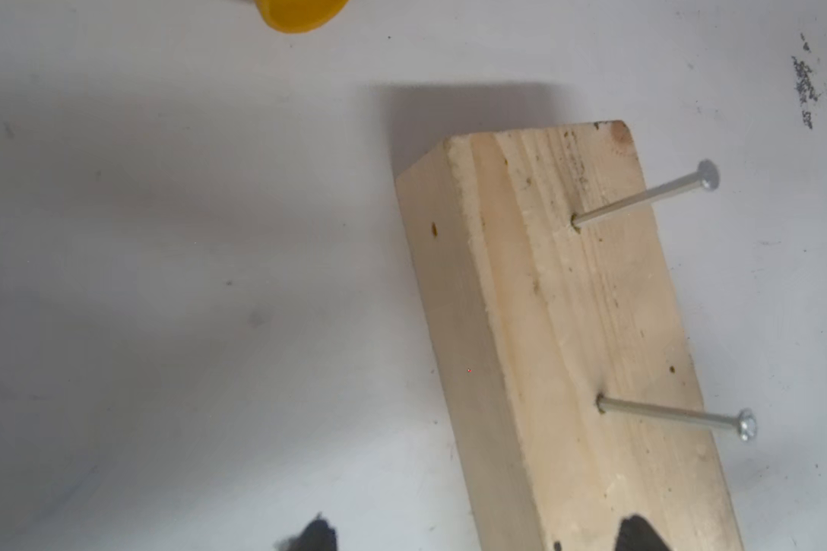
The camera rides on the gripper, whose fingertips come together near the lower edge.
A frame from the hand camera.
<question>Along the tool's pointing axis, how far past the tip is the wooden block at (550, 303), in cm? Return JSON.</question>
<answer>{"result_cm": 6.8}</answer>
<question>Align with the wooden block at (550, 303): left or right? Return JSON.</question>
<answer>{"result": "right"}</answer>
